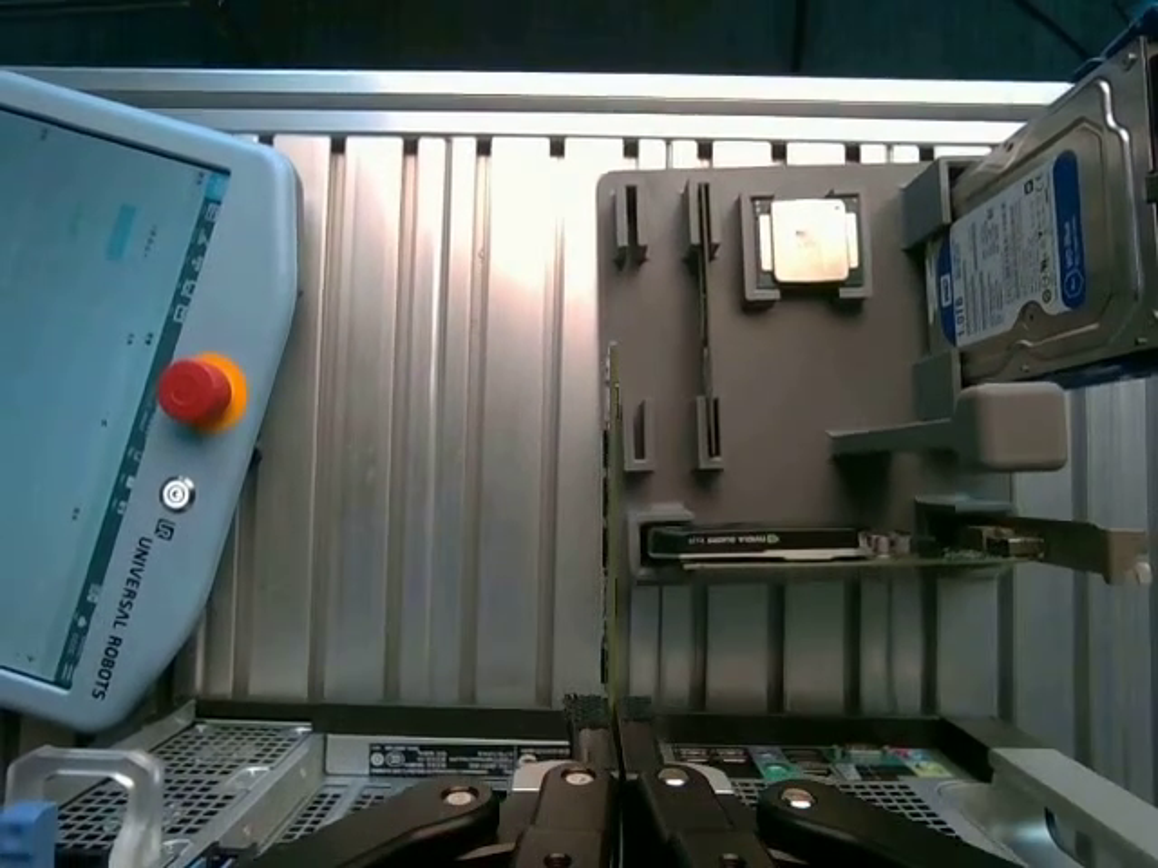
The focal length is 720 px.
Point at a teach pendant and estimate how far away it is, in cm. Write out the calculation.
Location: (109, 396)
Edges: (149, 113), (149, 684)
Size in pixels = 684 − 113 = 571 px
Physical size ≈ 27.6 cm
Depth = focal length × physical size ÷ size in pixels = 720 × 27.6 ÷ 571 = 34.8 cm
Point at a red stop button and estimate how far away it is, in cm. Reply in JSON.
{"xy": [194, 389], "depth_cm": 31.8}
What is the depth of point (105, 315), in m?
0.346
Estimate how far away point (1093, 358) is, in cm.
24.8
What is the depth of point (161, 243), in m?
0.345
